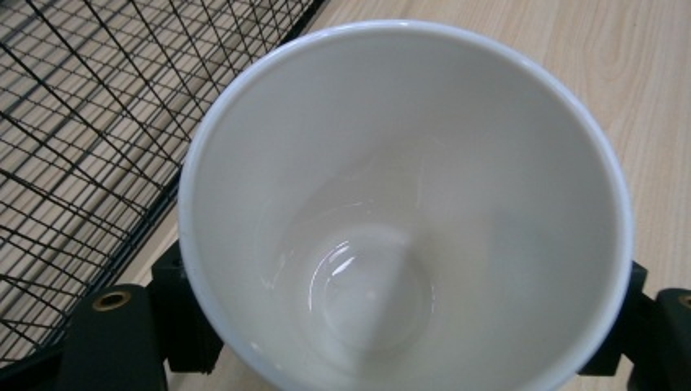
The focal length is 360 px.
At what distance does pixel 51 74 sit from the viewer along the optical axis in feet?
0.682

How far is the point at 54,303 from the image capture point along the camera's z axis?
0.148 metres

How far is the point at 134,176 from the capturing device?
177mm

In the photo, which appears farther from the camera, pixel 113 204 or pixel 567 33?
pixel 567 33

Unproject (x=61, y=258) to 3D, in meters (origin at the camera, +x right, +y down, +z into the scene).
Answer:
(-0.127, 0.028, 0.157)

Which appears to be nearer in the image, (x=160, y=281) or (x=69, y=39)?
(x=160, y=281)

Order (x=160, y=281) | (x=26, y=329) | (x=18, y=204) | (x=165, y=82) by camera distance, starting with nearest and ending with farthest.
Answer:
1. (x=160, y=281)
2. (x=26, y=329)
3. (x=18, y=204)
4. (x=165, y=82)

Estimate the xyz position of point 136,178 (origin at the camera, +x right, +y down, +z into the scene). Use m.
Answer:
(-0.105, -0.009, 0.176)

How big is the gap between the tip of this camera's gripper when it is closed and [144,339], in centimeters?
7.3

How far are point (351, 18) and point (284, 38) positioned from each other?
47 mm

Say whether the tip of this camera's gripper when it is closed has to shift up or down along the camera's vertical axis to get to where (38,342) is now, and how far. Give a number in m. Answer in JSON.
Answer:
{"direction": "down", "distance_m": 0.051}

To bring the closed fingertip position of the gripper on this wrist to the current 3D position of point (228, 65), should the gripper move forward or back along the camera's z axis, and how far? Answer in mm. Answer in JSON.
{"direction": "forward", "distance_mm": 98}

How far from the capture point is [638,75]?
20.0cm

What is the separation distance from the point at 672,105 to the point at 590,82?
4.2 centimetres

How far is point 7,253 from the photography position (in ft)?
0.520

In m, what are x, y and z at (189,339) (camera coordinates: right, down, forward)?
(-0.033, 0.031, 0.075)

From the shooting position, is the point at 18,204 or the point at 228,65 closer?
the point at 18,204

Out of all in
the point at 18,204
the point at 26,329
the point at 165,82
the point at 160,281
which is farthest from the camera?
the point at 165,82

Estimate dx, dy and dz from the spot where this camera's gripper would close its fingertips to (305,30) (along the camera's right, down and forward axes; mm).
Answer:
(-35, -113, 111)

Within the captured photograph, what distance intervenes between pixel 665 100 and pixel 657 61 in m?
0.030

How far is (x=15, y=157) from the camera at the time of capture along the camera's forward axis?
182 millimetres

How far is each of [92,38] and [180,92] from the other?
85mm

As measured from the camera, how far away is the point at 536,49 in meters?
0.210

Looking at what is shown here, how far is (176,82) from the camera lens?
8.12 inches

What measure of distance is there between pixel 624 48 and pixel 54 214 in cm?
32.3

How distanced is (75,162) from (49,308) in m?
0.072

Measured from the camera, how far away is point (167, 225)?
166 millimetres
